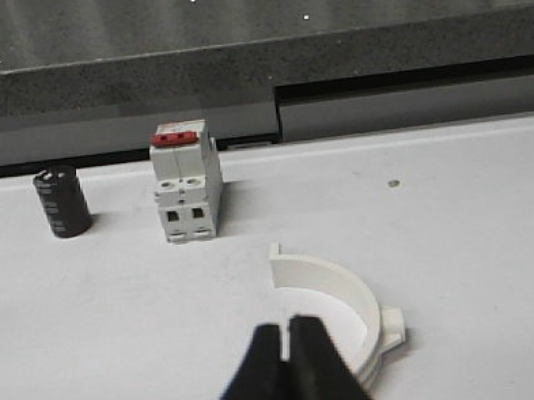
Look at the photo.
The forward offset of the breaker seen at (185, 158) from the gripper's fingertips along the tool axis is 33.4 centimeters.
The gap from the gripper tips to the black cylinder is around 39.8 centimeters.
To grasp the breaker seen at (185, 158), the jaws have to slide left.
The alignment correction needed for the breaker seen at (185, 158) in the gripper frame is 7.1 centimeters to the left and 6.8 centimeters down.
